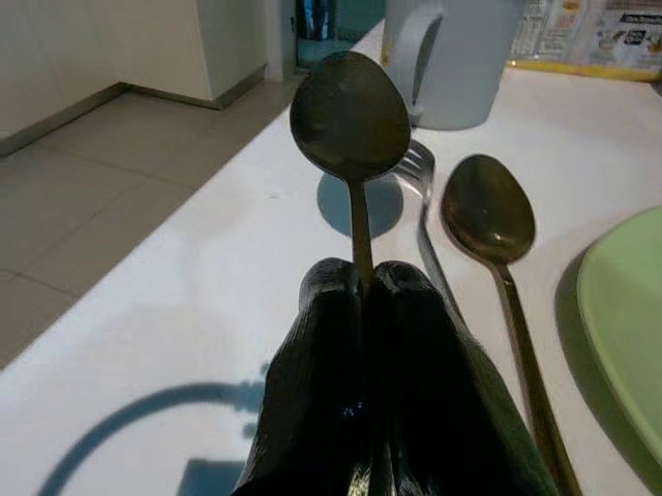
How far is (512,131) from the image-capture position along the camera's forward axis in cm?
25.7

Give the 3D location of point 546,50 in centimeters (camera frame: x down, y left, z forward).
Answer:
(-15.1, -16.4, 32.1)

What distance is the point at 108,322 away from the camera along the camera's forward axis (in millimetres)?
148

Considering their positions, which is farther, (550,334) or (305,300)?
(550,334)

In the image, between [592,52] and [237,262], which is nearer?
[237,262]

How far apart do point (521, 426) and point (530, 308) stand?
0.102 meters

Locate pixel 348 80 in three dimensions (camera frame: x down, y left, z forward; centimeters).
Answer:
(-5.6, -0.5, 14.2)

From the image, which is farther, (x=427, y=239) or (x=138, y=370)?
(x=427, y=239)

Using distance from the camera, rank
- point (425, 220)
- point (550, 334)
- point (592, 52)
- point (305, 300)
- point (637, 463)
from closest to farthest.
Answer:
point (305, 300)
point (637, 463)
point (550, 334)
point (425, 220)
point (592, 52)

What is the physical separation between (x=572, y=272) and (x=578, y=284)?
0.069ft

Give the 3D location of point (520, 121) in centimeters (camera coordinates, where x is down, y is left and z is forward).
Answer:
(-8.0, -12.0, 26.7)

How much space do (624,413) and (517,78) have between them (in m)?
0.270

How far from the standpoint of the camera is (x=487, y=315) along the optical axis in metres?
0.149

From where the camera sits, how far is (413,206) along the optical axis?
0.630 ft

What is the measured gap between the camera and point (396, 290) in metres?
0.082

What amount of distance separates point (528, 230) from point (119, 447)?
16.7cm

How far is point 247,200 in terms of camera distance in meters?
0.202

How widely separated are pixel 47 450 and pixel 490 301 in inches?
5.80

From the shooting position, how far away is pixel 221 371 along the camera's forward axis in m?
0.133

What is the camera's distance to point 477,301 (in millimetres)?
154

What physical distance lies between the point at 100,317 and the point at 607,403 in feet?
0.559

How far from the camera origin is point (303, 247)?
17.5cm

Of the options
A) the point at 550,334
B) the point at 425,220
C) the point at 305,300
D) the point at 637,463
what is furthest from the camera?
the point at 425,220
